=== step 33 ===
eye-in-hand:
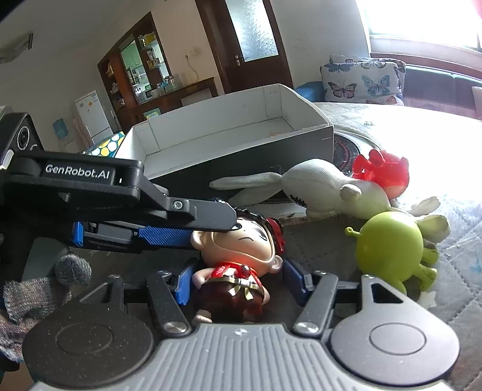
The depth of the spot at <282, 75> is 2031mm.
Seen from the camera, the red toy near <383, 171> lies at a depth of 167mm.
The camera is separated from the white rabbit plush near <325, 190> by 173mm.
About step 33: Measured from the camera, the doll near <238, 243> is 138mm away.
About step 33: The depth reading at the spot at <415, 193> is 190mm.
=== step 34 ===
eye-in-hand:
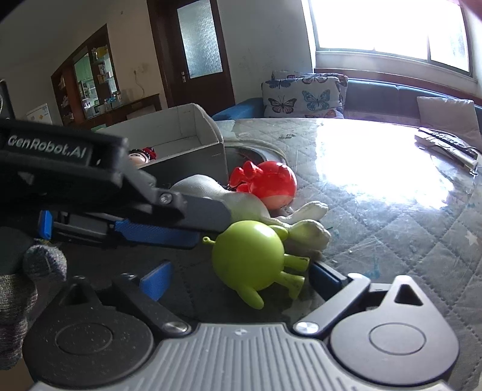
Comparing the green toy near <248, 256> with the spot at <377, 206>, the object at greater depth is the spot at <377, 206>.
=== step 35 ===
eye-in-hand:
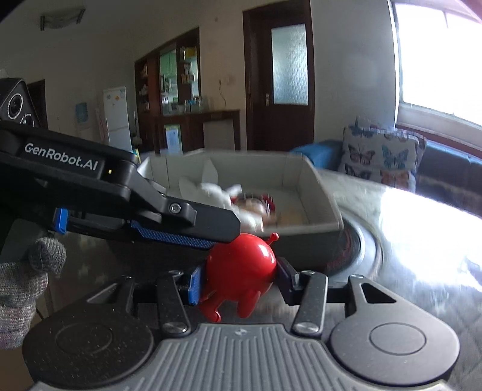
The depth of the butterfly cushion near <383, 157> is 1337mm.
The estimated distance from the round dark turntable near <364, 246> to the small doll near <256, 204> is 179mm.
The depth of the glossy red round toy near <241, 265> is 116mm.
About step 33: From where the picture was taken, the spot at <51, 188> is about 72mm away.
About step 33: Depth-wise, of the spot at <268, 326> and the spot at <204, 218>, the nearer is the spot at <268, 326>.
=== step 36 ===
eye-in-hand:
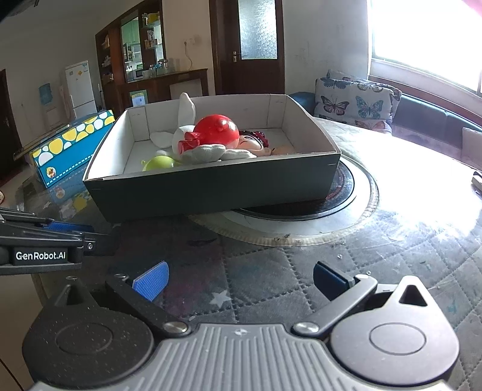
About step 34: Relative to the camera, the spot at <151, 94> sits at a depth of 2309mm.
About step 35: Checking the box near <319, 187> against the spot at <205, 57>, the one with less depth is the box near <319, 187>.
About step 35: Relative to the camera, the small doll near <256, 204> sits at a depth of 289mm.
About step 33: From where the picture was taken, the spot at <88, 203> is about 89mm away.
